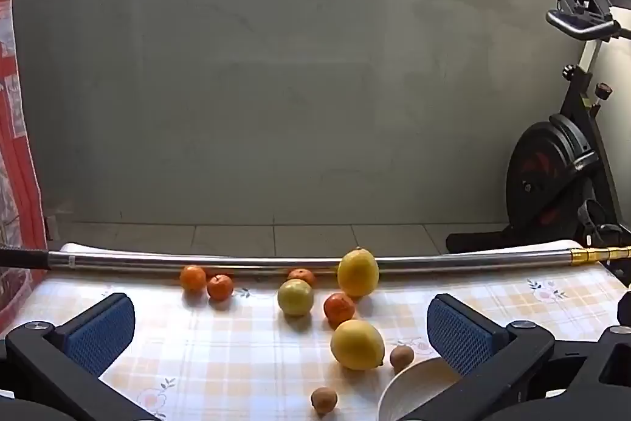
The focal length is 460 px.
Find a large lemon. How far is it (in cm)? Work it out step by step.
Location: (356, 269)
Opposite edges: (350, 252), (364, 295)
Size in pixels = sqrt((364 - 350)^2 + (295 - 252)^2) = 45 px
Actual size: about 6.1 cm
Depth = focal length * actual size / size in pixels = 460 * 6.1 / 45 = 62.4 cm
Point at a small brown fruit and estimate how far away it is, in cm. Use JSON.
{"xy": [323, 398], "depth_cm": 42.3}
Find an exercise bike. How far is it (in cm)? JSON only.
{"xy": [559, 187], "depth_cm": 123.2}
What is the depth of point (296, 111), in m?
1.572
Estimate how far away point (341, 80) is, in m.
1.526
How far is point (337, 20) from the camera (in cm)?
144.1
